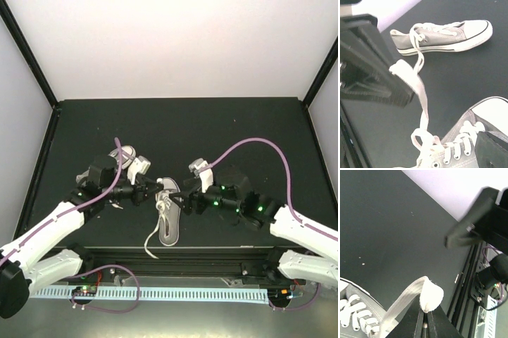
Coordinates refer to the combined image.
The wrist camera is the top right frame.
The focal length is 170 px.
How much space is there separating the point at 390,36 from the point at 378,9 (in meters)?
0.125

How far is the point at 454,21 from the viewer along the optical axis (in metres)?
0.511

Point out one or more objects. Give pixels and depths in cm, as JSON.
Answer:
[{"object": "eyelets", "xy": [435, 165], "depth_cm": 23.5}]

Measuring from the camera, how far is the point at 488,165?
8.5 centimetres

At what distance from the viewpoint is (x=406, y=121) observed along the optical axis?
14.44 inches

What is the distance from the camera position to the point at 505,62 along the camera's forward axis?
37.3 centimetres

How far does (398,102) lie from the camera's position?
0.141 meters

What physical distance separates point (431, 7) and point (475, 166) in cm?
52.6

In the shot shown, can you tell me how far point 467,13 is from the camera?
0.514 metres

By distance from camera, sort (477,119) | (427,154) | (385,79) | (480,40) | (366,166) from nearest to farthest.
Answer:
(385,79) → (427,154) → (477,119) → (366,166) → (480,40)

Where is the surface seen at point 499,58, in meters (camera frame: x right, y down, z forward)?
(0.161, -0.055, 0.384)

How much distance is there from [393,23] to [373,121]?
1.292ft

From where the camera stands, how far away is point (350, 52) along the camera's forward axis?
12.6cm

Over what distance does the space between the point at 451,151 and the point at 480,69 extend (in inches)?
8.16

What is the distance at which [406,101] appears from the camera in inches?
5.43

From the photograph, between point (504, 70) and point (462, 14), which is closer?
point (504, 70)

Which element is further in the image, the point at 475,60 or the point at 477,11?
the point at 477,11

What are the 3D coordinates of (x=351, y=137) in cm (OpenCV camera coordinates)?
(-17.3, 12.7, 38.9)
